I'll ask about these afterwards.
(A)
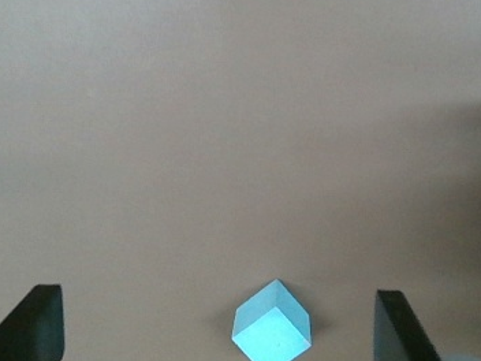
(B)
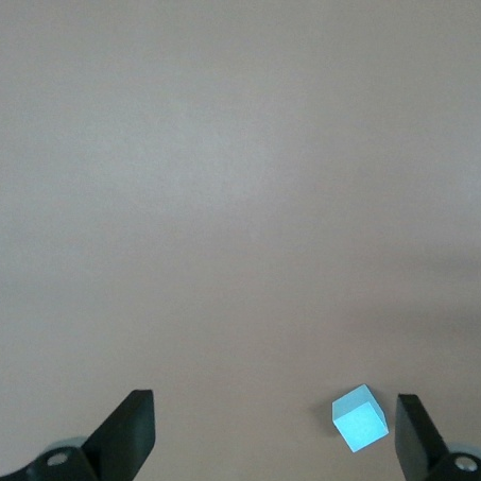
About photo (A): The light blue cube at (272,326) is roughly 8.4 centimetres across.
